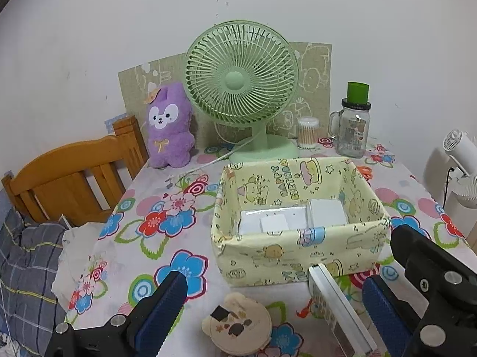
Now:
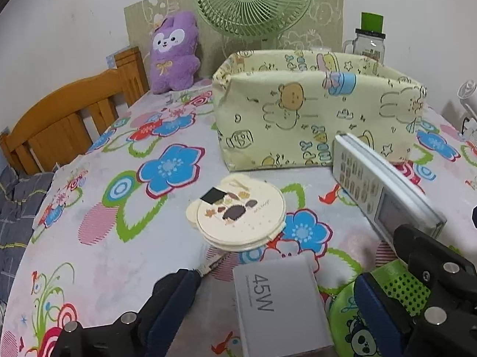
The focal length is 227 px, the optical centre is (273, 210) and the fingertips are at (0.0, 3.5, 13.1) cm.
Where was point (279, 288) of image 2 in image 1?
out of view
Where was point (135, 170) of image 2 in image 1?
[152, 275]
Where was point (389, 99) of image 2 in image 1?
[354, 239]
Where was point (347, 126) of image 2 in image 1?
[319, 259]
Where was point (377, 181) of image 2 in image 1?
[333, 316]
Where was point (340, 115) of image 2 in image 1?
[312, 255]
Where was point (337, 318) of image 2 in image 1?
out of view
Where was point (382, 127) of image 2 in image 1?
[349, 255]
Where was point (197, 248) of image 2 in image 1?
[212, 351]
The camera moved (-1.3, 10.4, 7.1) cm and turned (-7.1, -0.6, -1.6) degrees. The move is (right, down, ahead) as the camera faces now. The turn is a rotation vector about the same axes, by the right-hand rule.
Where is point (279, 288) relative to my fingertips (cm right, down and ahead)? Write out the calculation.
In image 1: out of view, so can't triangulate
Depth by eye: about 11.6 cm
Right of the camera = (x - centre x) * depth / focal length = (279 - 273) * 11.6 / 227 = 0.3 cm
Down from the camera = (y - centre y) * depth / focal length = (288 - 210) * 11.6 / 227 = 4.0 cm
From the fingertips = (right, down, depth) - fingertips = (0.3, 4.0, 11.6) - (0.0, 3.5, 13.1) = (0.3, 0.5, -1.5) cm
If I closed now, would that point be between the fingertips? yes
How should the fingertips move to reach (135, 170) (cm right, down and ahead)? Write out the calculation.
In image 1: (152, 275)
Lens distortion: too large to triangulate
Depth by eye: about 23.7 cm
Right of the camera: about -16.8 cm
Down from the camera: about -4.9 cm
From the fingertips = (right, down, depth) - fingertips = (-16.8, -4.9, 23.7) - (0.0, 3.5, 13.1) = (-16.8, -8.4, 10.6) cm
If I closed now, would that point be between the fingertips? no
